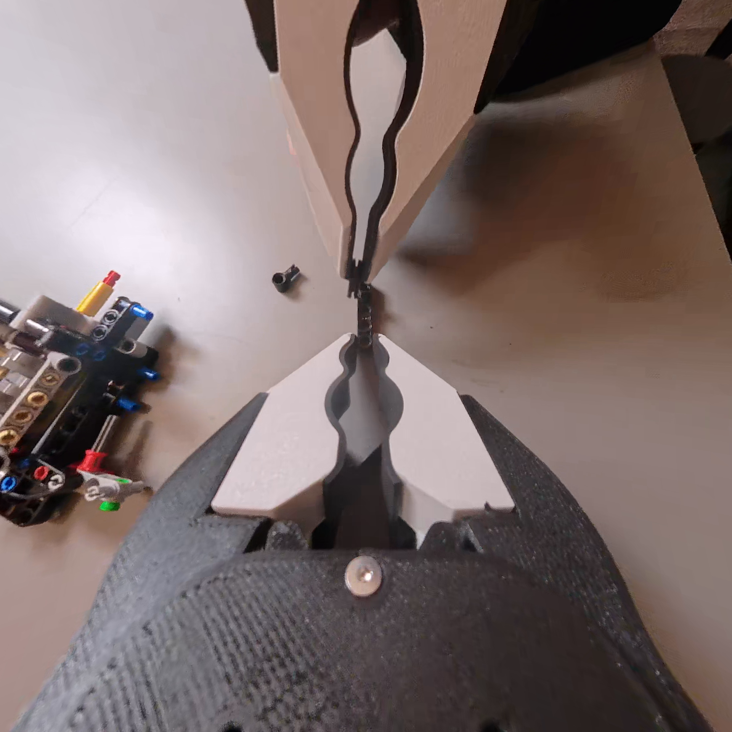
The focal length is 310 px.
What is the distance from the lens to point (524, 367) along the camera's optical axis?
0.499ft

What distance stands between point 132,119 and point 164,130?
0.02m

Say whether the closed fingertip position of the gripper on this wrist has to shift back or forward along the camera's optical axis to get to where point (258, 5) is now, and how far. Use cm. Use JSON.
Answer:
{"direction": "back", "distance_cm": 7.6}

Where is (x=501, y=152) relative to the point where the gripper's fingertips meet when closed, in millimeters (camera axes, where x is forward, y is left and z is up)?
(30, -81, 113)

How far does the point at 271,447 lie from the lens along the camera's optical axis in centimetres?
7.8

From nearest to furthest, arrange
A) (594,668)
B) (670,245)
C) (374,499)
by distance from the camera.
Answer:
1. (594,668)
2. (374,499)
3. (670,245)

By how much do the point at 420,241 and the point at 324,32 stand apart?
10.0 cm

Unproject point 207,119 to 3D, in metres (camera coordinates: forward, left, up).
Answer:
(0.194, 0.100, 0.156)

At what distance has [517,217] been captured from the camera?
0.17 m

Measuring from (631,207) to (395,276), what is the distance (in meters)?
0.14

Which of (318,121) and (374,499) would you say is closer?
(318,121)

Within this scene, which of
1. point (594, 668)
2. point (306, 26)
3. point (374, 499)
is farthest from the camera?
point (374, 499)

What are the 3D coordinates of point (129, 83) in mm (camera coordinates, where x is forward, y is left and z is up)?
(202, 156, 186)

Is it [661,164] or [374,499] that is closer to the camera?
[374,499]

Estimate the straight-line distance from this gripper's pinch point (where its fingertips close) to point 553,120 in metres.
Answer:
0.18

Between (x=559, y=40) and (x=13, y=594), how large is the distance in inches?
15.68

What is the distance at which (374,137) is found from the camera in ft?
0.62

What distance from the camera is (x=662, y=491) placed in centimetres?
13.7

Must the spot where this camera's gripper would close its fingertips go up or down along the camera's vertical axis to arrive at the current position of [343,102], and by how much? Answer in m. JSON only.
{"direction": "up", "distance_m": 0.062}

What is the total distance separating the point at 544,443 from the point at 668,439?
0.06 metres

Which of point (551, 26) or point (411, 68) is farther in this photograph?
point (551, 26)

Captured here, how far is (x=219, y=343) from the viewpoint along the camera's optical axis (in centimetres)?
15.8

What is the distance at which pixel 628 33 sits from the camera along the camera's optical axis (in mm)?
191

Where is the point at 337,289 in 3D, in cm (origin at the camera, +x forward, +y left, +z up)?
(16.4, 1.5, 4.1)

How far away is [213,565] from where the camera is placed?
0.06m

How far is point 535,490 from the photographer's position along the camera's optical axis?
0.224ft
